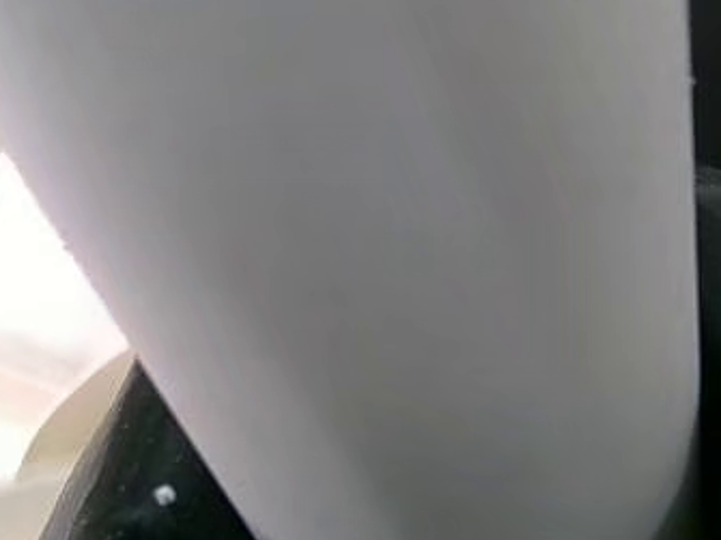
[INFO] the point at x=433, y=179 to the point at x=431, y=302 straight line (cm): 1
[INFO] distance from camera to the point at x=224, y=199 (cm): 6
[INFO] the point at x=713, y=313 distance to camera (cm): 6
[INFO] camera depth of the point at x=354, y=155 (cm): 5
[INFO] the point at x=433, y=179 z-depth (cm): 6
[INFO] the point at x=354, y=155 / the point at x=713, y=313 distance (cm): 3
[INFO] depth to the point at x=517, y=242 (cm): 6
[INFO] d(the point at x=468, y=532, the point at x=224, y=199) (cm): 3
